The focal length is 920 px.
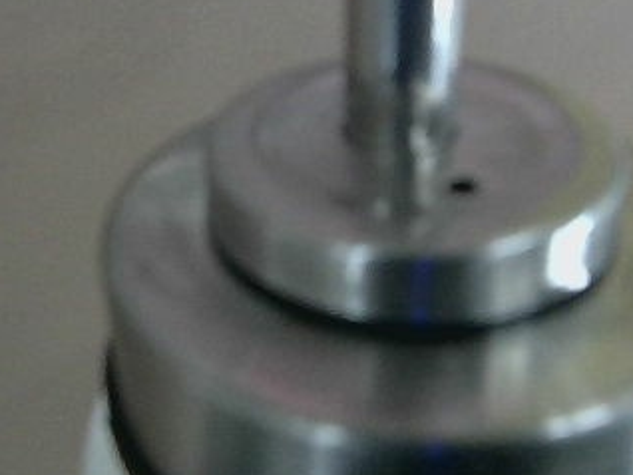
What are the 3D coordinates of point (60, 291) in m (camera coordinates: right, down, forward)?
(-0.083, 0.017, 0.297)

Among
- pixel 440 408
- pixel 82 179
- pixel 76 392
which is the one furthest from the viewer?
pixel 76 392

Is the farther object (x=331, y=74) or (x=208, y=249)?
(x=331, y=74)

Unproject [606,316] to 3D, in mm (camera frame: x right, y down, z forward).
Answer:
(43, 12, 139)

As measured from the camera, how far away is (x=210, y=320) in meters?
0.128

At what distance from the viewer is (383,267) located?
0.123 m

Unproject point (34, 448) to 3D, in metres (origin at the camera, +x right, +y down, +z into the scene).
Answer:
(-0.102, 0.076, 0.339)

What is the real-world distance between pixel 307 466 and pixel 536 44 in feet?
1.049

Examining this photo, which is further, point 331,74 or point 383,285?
point 331,74

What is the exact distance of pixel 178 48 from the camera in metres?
0.268

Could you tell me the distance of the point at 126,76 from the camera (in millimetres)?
261

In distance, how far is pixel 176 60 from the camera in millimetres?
270

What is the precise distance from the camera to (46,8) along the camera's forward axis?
23.0cm

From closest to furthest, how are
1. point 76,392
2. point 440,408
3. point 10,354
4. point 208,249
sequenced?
1. point 440,408
2. point 208,249
3. point 10,354
4. point 76,392

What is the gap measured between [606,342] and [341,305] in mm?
39

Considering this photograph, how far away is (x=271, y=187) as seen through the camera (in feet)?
0.436

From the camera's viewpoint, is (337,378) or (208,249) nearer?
(337,378)

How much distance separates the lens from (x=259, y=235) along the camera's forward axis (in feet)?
0.424

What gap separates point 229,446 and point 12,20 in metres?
0.148

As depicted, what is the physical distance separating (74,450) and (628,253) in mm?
257

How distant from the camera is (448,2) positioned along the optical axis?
0.129 m
